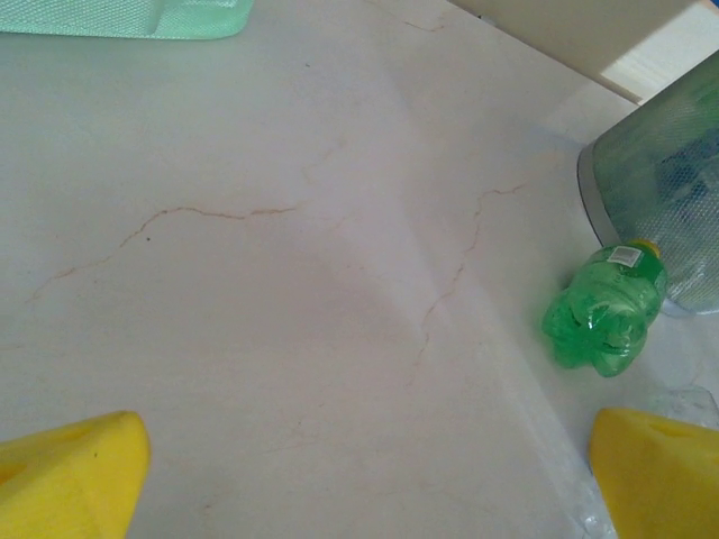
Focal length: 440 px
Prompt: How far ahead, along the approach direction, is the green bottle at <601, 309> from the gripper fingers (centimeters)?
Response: 17 centimeters.

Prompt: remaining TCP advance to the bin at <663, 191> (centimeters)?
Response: 30 centimeters.

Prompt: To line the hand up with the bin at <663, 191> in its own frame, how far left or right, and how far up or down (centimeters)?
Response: 26 centimeters to the right, 3 centimeters down.

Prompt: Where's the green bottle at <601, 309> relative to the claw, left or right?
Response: Right.

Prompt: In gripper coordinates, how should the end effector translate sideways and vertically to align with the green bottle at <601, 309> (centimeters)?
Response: 15 centimeters to the right, 7 centimeters down.

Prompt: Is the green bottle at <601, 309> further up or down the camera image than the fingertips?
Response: Up.

